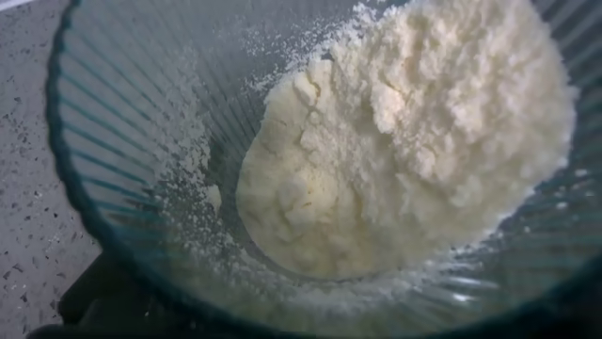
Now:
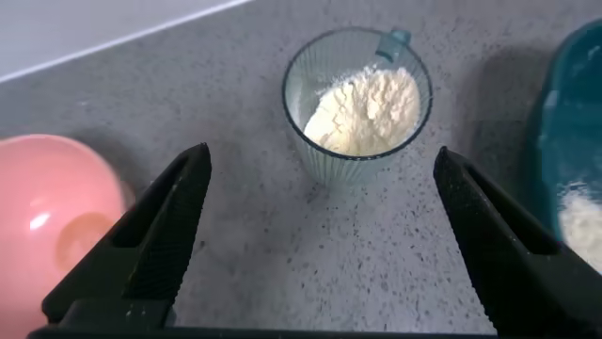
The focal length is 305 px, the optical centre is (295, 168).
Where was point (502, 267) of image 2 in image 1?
on the gripper
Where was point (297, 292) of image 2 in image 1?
out of view
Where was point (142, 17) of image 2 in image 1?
out of view
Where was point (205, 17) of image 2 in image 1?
out of view
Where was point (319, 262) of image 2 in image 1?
out of view
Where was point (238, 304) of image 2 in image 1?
out of view
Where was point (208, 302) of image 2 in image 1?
out of view
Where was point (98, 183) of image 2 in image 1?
out of view
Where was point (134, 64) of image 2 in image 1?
out of view
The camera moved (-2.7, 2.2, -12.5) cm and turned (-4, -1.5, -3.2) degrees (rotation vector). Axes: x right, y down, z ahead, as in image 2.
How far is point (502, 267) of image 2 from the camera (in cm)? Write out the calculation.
In image 1: it moves with the camera, so can't triangulate
Depth ≈ 8.0 cm
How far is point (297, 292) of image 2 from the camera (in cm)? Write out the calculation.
In image 1: out of view, so can't triangulate
Depth ≈ 23.7 cm
